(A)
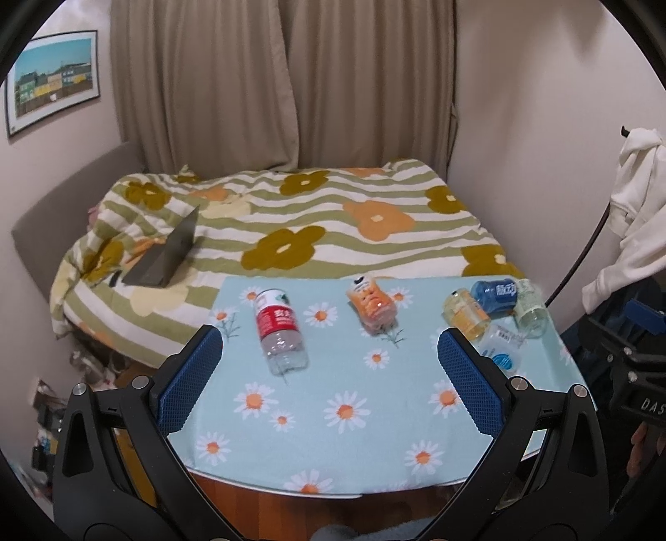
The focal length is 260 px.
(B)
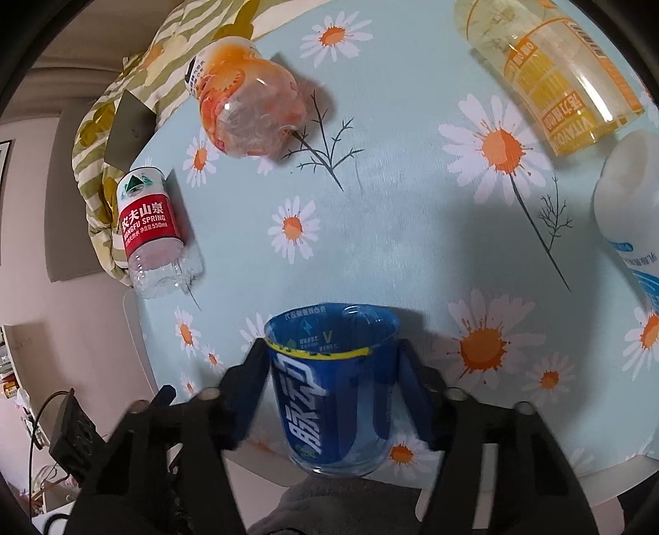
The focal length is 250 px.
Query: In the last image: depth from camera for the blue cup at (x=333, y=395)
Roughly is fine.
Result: about 9 cm
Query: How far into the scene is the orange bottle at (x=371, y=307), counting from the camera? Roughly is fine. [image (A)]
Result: about 40 cm
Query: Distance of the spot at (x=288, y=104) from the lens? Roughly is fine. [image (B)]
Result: about 11 cm
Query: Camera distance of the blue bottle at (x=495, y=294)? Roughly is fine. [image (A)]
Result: about 40 cm
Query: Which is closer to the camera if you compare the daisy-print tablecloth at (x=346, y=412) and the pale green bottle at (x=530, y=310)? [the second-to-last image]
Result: the daisy-print tablecloth
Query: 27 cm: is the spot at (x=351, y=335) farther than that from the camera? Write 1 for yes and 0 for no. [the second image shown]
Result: 0
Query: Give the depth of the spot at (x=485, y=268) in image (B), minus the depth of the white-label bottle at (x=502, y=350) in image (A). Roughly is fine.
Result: -21 cm
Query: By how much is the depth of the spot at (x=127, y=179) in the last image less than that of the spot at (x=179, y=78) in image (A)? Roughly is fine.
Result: 91 cm
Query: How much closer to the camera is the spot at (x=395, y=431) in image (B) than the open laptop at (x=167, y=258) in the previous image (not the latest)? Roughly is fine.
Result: 56 cm
